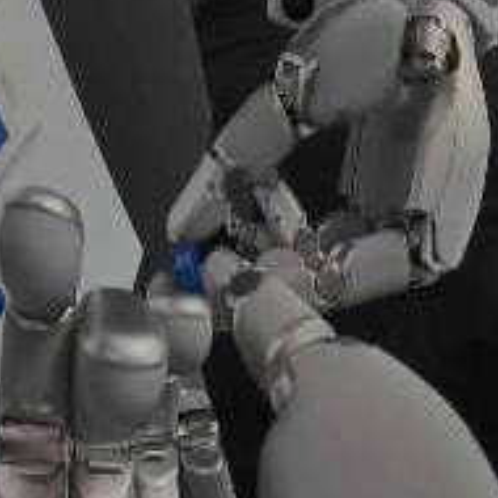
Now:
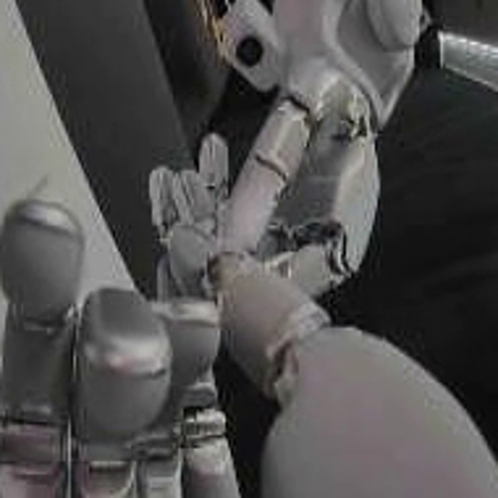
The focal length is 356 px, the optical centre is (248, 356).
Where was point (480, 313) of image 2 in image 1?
[481, 254]
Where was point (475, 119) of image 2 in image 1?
out of view
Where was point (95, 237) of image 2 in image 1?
[53, 93]
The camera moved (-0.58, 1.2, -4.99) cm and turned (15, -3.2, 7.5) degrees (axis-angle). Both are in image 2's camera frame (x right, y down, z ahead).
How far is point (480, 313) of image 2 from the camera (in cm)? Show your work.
Match in image 1: (481, 254)
Lens distortion: too large to triangulate
Depth: about 81.6 cm
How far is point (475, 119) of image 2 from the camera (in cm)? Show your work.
Match in image 1: out of view, so can't triangulate
Depth: about 142.5 cm
